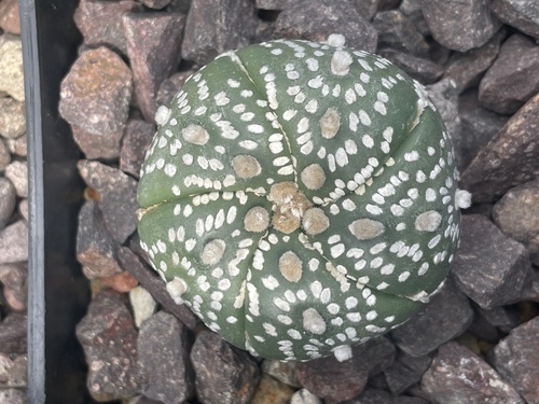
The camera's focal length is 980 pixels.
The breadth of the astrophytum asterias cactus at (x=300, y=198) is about 5.0 cm.
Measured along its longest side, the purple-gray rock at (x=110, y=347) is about 2.2 cm.
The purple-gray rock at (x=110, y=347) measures 1.0 cm across.
